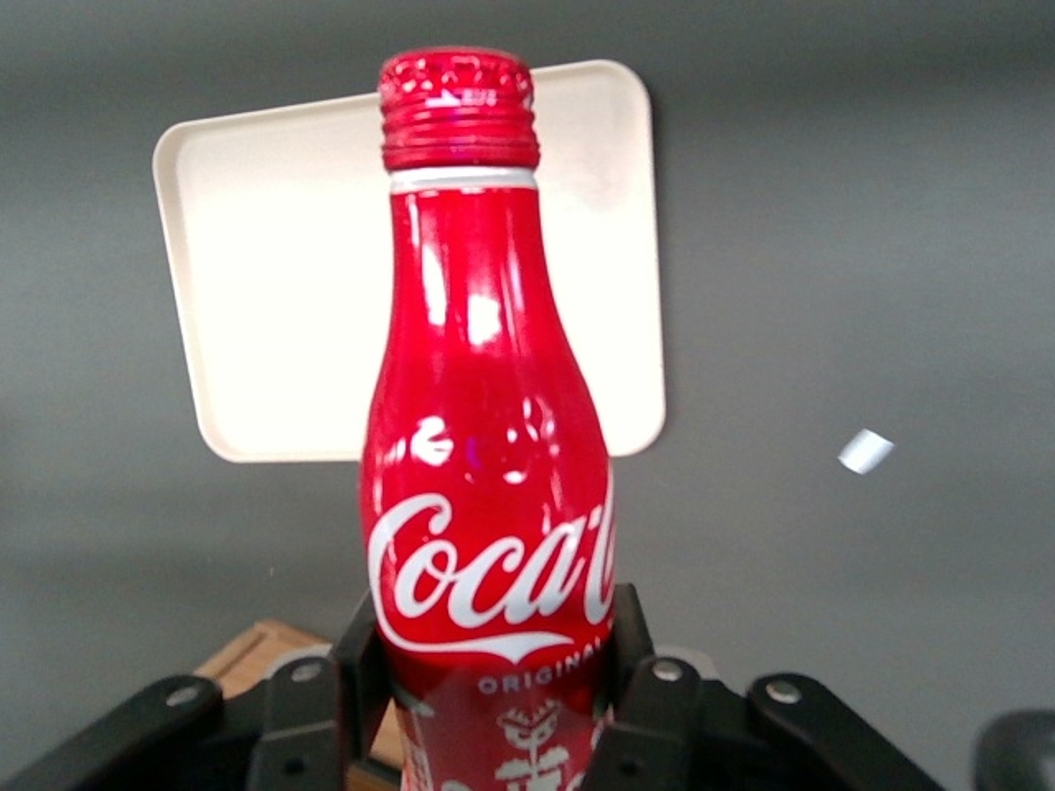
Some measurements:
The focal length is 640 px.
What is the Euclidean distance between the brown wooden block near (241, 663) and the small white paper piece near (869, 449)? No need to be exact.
49 cm.
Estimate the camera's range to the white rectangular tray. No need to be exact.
48 cm.
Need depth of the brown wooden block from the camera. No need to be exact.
49 cm.
